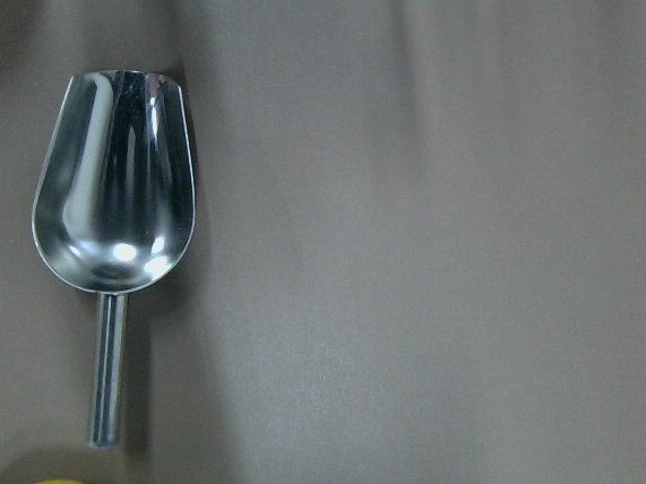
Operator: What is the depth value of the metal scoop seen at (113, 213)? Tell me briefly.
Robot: Somewhere near 33.1 cm.
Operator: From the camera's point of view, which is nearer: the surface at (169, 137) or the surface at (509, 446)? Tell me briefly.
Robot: The surface at (169, 137) sits closer.
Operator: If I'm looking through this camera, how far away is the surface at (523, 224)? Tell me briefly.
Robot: That's 38.1 cm.
